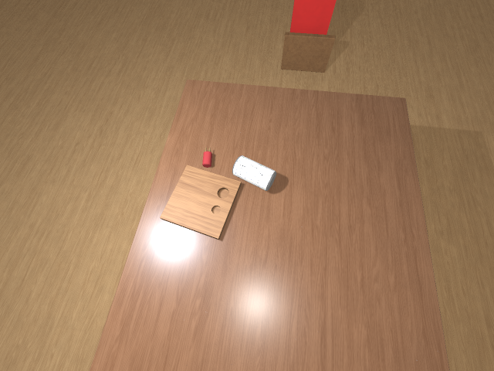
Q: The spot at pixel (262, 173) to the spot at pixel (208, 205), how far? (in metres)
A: about 0.18 m
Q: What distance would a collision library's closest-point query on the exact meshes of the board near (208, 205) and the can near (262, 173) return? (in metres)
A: about 0.01 m
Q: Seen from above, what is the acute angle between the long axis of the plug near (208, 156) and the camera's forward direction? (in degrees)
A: about 4 deg
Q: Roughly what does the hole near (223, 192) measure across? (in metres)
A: about 0.04 m
